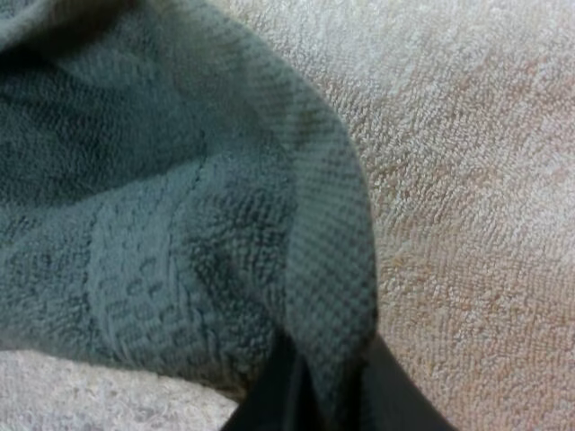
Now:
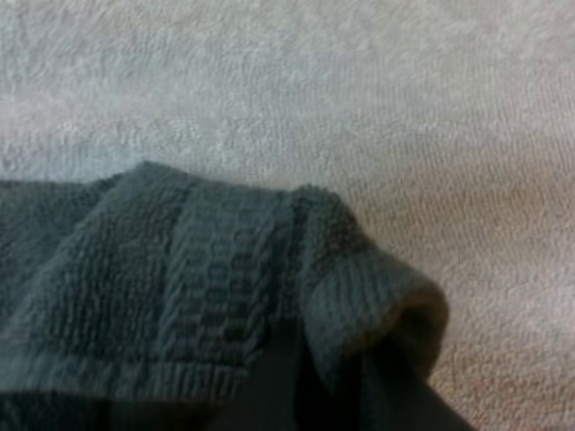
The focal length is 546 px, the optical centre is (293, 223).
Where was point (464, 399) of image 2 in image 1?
out of view
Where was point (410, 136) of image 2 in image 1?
out of view
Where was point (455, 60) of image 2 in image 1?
out of view
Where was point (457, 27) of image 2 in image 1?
out of view
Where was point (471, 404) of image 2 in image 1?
out of view
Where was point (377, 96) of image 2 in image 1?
out of view
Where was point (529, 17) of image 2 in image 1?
out of view
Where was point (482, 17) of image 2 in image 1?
out of view
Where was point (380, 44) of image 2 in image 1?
out of view
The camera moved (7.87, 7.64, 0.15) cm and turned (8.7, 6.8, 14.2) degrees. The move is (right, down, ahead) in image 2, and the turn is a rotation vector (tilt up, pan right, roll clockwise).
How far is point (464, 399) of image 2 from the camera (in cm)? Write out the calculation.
In image 1: out of view, so can't triangulate
Depth by eye ~ 20.3 cm
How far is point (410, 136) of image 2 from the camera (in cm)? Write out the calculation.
In image 1: out of view, so can't triangulate
Depth by eye ~ 22.0 cm
